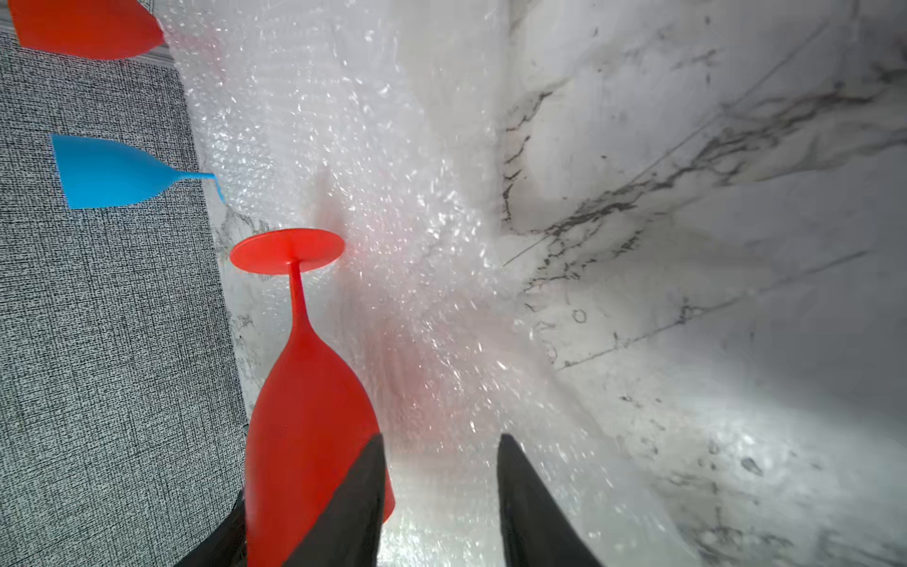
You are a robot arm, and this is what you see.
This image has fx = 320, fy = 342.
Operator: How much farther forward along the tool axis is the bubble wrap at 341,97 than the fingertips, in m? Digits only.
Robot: 0.185
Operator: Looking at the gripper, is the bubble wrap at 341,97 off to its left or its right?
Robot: left
